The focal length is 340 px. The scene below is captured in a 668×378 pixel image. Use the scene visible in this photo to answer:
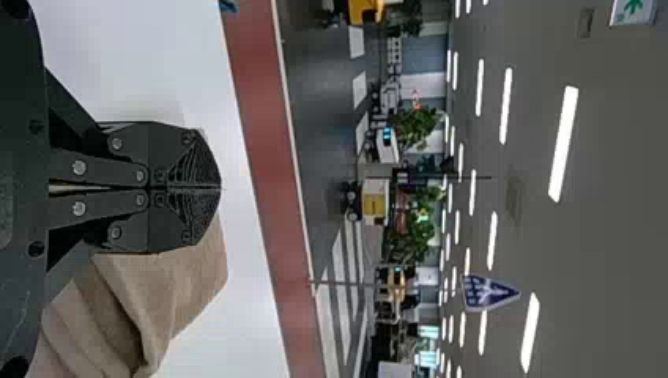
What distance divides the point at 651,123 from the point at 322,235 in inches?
128.33

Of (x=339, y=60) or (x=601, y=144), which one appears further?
(x=339, y=60)

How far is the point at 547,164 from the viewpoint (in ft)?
13.682

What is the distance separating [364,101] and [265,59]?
5.435 metres

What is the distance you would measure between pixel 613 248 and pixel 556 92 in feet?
6.398

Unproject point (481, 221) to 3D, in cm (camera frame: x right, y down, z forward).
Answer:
(334.2, 76.8, 773.4)

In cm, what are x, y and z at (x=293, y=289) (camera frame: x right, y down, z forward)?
(-41.2, 103.6, 348.0)

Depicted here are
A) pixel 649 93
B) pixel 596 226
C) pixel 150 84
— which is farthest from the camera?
pixel 596 226

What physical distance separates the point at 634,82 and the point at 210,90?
3277 millimetres

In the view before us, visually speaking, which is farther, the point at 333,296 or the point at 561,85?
the point at 333,296

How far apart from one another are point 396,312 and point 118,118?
9214mm

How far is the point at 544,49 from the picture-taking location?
426.7cm

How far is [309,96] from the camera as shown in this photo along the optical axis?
3880 millimetres

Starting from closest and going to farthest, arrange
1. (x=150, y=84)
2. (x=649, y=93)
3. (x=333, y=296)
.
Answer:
(x=150, y=84) → (x=649, y=93) → (x=333, y=296)

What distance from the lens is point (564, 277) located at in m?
3.681

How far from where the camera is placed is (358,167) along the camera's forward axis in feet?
23.146

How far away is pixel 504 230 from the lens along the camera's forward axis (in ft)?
19.767

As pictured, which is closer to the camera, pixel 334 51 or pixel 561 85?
pixel 561 85

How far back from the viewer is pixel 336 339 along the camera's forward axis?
5152 millimetres

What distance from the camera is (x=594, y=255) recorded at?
3.074 metres

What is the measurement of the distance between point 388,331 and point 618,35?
25.771ft

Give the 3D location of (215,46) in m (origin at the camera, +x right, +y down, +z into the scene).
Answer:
(-0.155, -0.184, 0.441)

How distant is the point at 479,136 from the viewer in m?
8.068
